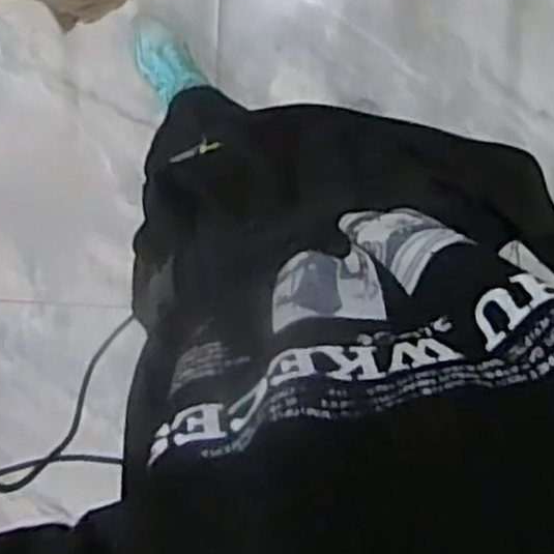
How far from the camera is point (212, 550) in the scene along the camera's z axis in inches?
13.20

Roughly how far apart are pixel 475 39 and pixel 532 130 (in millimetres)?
194

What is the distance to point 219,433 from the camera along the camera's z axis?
34.8 centimetres

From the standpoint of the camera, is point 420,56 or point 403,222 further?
point 420,56

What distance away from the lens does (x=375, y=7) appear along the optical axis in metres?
1.386

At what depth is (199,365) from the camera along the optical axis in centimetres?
39.6

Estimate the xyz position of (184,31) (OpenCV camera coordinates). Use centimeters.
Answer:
(-16.3, -43.2, 140.3)

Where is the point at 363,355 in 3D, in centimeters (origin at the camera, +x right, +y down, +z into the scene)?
(3.7, 3.2, 35.8)

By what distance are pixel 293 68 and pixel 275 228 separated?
975 mm

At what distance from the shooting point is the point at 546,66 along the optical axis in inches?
56.03

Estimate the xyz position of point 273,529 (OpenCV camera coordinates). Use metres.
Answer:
(-0.001, 0.092, 0.326)

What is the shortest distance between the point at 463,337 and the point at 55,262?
1266mm

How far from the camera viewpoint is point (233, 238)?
51.8cm

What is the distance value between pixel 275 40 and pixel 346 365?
1.152 metres

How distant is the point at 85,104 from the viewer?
1.423 metres

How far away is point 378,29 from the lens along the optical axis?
1390 millimetres

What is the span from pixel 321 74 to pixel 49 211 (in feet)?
1.832

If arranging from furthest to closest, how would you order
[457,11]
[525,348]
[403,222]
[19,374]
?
1. [19,374]
2. [457,11]
3. [403,222]
4. [525,348]

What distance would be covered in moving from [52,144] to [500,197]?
1.115 m

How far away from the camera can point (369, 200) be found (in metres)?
0.473

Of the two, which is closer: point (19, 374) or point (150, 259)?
point (150, 259)

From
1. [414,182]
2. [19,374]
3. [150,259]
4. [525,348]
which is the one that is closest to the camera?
[525,348]

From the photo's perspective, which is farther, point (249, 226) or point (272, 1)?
point (272, 1)
